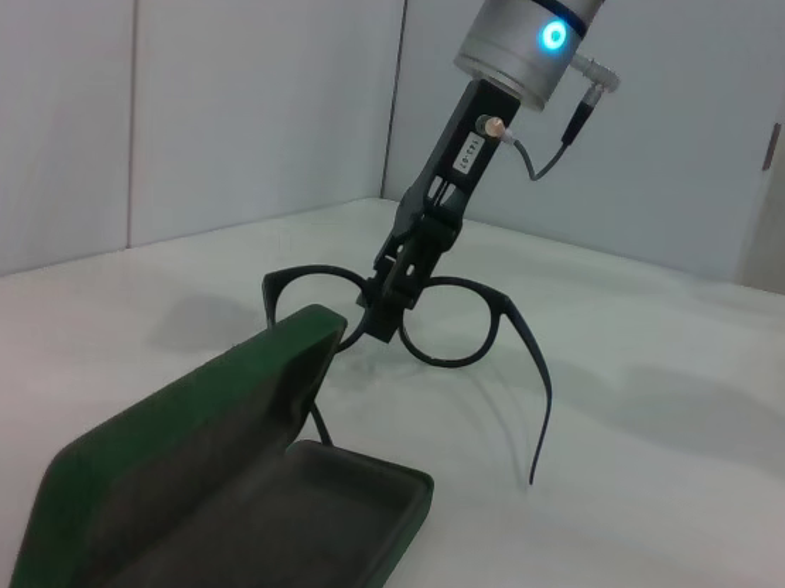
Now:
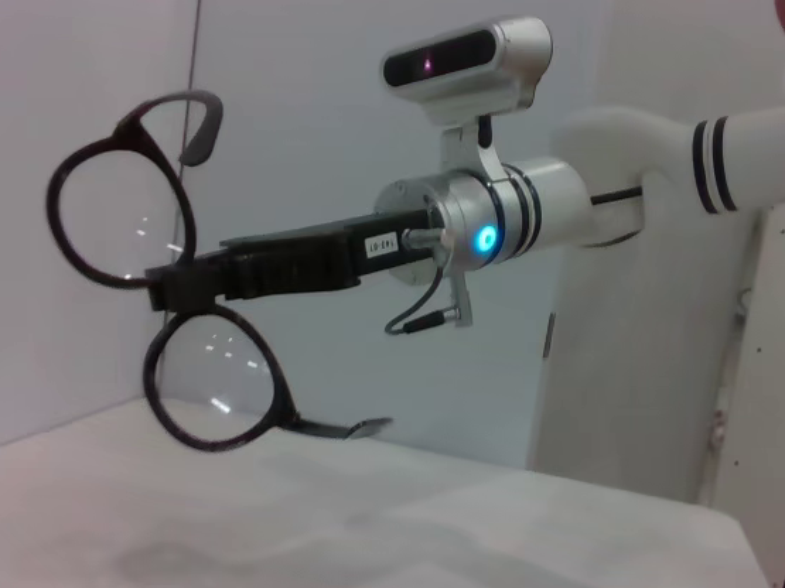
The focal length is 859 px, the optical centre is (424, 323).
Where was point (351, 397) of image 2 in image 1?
[560, 204]
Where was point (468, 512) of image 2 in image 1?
[668, 309]
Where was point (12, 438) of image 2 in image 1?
[263, 214]
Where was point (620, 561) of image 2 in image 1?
out of view
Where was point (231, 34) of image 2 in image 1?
out of view
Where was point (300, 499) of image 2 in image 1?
[507, 283]
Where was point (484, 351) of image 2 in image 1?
[700, 159]
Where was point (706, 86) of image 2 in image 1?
out of view
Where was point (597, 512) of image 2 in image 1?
out of view
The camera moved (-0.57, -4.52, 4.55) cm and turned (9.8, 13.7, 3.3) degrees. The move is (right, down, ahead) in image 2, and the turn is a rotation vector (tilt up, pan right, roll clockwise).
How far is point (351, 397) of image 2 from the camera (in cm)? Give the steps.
In image 1: (560, 204)
Lens distortion: small
Without the rotation = (560, 204) rotated by (-9.8, -13.7, -3.3) degrees = (350, 351)
Shift in y = 351 - 397 = -46 px
Pixels from centre = 351 - 323 = 28 px
Depth = (focal length * move down - pixels from centre * move ahead) / shift = (859 * (-4.52) - 28 * 4.55) / (-46) = (-3882.68 - 127.4) / (-46) = -4010.08 / (-46) = 87.2 cm
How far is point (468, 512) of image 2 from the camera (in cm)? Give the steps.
In image 1: (668, 309)
Lens distortion: small
Without the rotation = (668, 309) rotated by (-9.8, -13.7, -3.3) degrees = (460, 447)
Shift in y = 447 - 512 = -65 px
Pixels from centre = 447 - 323 = 124 px
Depth = (focal length * move down - pixels from centre * move ahead) / shift = (859 * (-4.52) - 124 * 4.55) / (-65) = (-3882.68 - 564.2) / (-65) = -4446.88 / (-65) = 68.4 cm
